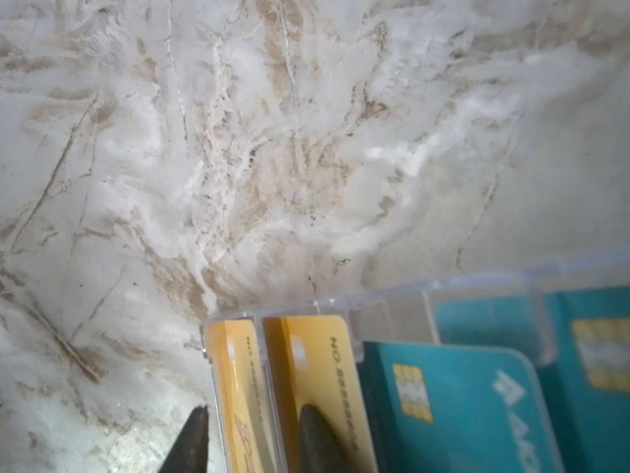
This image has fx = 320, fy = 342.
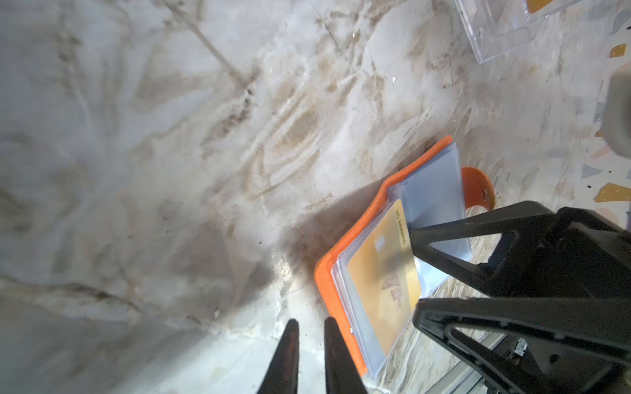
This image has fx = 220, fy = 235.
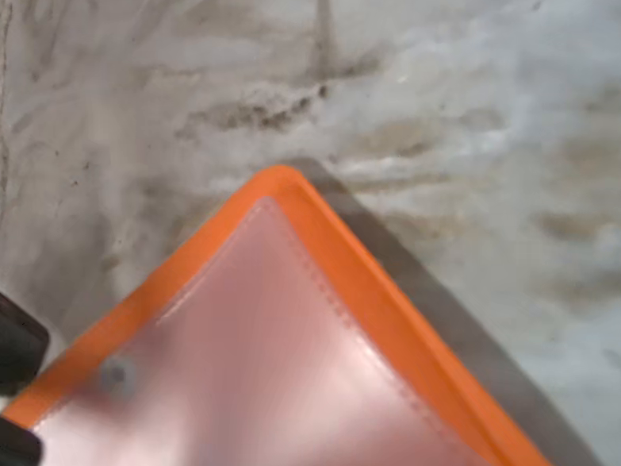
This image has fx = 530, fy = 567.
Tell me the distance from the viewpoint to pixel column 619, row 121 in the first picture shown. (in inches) 6.6
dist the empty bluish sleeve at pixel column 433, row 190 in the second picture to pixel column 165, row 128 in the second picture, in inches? 6.5
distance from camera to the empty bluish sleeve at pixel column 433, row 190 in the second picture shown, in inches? 6.4
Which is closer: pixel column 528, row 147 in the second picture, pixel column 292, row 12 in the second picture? pixel column 292, row 12 in the second picture
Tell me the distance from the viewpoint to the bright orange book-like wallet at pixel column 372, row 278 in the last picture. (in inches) 3.6
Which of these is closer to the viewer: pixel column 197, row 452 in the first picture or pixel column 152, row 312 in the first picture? pixel column 197, row 452 in the first picture
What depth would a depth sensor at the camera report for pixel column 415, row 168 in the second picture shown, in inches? 6.0
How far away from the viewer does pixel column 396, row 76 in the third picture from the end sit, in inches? 6.6
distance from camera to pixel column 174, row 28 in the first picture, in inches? 6.5
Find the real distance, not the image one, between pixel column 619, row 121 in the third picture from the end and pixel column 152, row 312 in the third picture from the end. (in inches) 8.9
